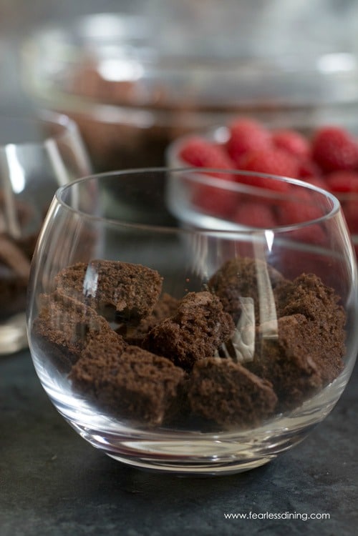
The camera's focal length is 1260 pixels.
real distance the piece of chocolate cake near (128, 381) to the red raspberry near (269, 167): 171mm
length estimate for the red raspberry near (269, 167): 21mm
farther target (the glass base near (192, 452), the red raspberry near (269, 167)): the red raspberry
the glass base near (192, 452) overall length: 55mm
